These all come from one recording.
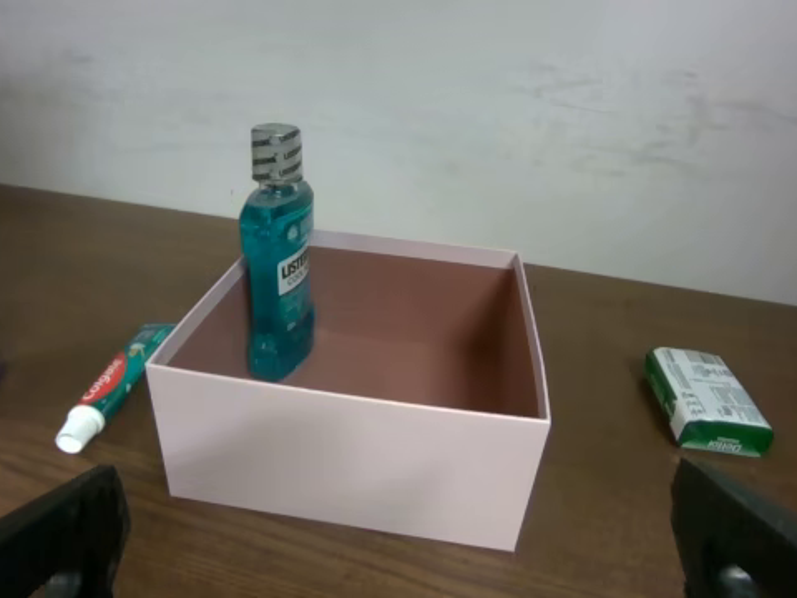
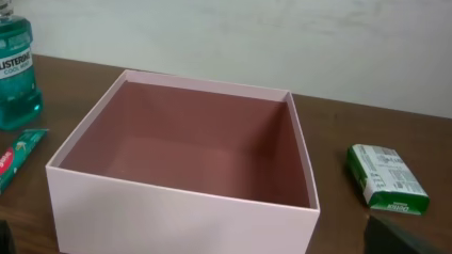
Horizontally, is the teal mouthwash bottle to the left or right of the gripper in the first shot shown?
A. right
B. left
B.
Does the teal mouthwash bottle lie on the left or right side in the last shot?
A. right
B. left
B.
